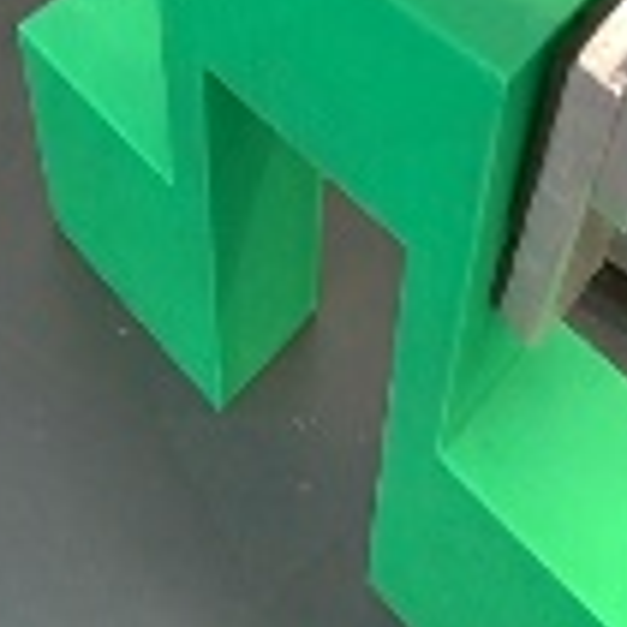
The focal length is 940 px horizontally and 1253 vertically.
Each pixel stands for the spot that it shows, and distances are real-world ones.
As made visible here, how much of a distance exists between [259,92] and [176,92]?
0.02 meters

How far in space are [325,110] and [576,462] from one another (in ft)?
0.20

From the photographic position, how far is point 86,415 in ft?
0.66

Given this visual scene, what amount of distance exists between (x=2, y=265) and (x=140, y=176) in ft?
0.19

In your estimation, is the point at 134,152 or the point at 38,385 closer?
the point at 134,152

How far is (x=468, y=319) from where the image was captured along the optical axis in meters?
0.14

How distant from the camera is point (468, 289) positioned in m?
0.14

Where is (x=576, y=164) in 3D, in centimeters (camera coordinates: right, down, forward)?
(3.2, -1.4, 11.7)

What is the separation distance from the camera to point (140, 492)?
192mm

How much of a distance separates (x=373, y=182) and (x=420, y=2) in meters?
0.03

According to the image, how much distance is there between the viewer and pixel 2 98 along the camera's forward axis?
0.808 feet

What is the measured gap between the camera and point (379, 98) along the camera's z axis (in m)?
0.13

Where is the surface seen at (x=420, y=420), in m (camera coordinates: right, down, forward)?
(0.018, 0.013, 0.157)

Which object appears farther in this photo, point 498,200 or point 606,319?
point 606,319

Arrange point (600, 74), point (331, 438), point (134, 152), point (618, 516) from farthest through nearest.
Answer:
1. point (331, 438)
2. point (134, 152)
3. point (618, 516)
4. point (600, 74)

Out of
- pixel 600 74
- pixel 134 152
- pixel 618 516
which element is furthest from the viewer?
pixel 134 152

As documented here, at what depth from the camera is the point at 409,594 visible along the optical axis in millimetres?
180

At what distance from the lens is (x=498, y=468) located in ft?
0.51

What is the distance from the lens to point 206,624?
180 millimetres

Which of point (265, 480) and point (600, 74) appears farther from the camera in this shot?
point (265, 480)

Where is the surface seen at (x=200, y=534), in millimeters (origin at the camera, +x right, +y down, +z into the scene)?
(-23, 33, 188)

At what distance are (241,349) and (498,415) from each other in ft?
0.19

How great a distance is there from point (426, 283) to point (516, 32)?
3.4 cm
